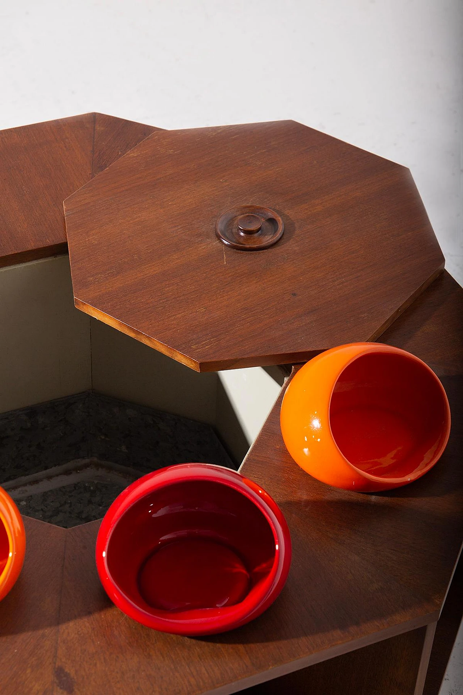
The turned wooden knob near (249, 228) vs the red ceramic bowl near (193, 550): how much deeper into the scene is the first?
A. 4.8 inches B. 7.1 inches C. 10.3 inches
B.
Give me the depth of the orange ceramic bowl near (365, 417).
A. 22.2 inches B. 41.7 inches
B.
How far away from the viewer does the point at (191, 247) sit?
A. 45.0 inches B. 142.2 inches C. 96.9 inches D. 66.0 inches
A.
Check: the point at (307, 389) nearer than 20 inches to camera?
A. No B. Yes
A.
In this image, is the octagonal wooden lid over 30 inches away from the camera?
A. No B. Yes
B.
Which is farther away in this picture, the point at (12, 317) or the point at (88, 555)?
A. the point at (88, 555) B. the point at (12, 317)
B.
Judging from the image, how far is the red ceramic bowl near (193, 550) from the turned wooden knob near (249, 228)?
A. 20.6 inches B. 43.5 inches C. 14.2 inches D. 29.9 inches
C.
